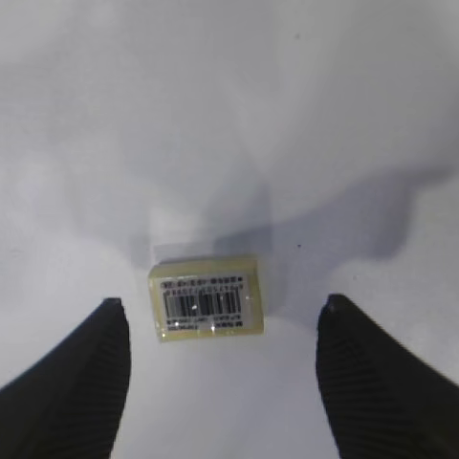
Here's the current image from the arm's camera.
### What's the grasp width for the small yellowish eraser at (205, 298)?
Somewhere near 2.3cm.

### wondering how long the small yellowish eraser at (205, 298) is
I'd put the small yellowish eraser at (205, 298) at 3.3cm.

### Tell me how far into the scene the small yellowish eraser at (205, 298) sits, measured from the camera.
Looks like 14.0cm.

